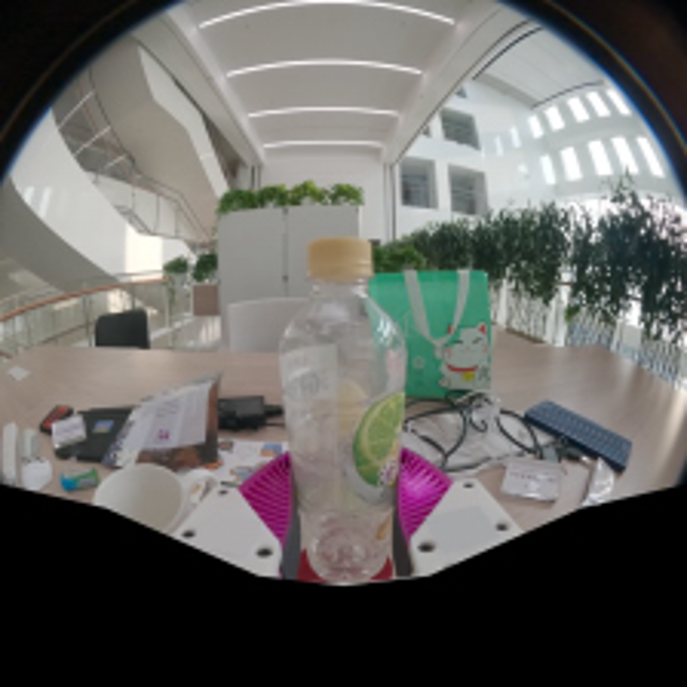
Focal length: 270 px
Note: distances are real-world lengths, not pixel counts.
From pixel (182, 164) to pixel (486, 418) it is 6.74 m.
The camera's distance to pixel (535, 341) comes out to 2.35 m.
Along the camera's viewing axis, pixel (182, 164) is 4.11 m out.
Taking depth into account, pixel (541, 375) and pixel (535, 341) are 2.33 m apart.
Pixel (394, 188) sits 6.45 m from the camera.
